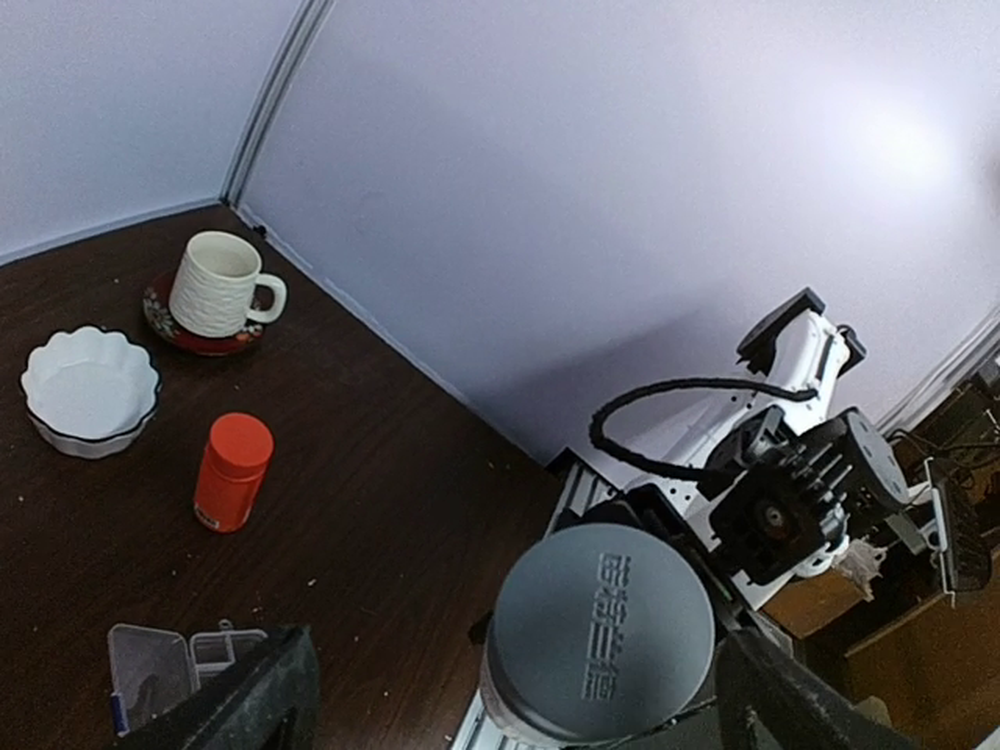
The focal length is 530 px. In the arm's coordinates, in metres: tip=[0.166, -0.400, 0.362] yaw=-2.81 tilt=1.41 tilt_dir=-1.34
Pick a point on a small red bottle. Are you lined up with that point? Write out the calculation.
Small red bottle: at (241, 444)
Where the gripper would land if lowered straight down: (496, 678)
Gap right in the picture ≈ -0.101 m
Gap up in the picture ≈ 0.225 m
Picture right, in the arm's axes = (cos(yaw), sin(yaw)) = (cos(-2.81), sin(-2.81)) = (-0.946, -0.326)
Picture up, in the arm's axes = (-sin(yaw), cos(yaw)) = (0.326, -0.946)
Move = gap right × picture right + gap up × picture up = -0.101 × (-0.946, -0.326) + 0.225 × (0.326, -0.946) = (0.169, -0.180) m
New position = tip + move = (0.166, -0.400) + (0.169, -0.180) = (0.335, -0.580) m
Distance to move = √(0.169² + (-0.180)²) = 0.247 m
Lined up (within 0.02 m)? 0.247 ≥ 0.02, so no
